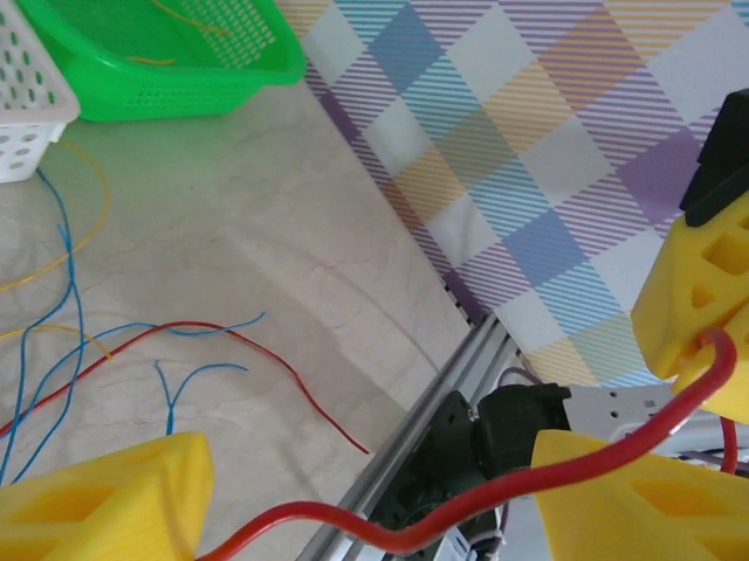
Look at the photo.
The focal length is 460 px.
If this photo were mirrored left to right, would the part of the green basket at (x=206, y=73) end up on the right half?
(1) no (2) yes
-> 2
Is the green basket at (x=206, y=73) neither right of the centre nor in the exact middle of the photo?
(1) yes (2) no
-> 1
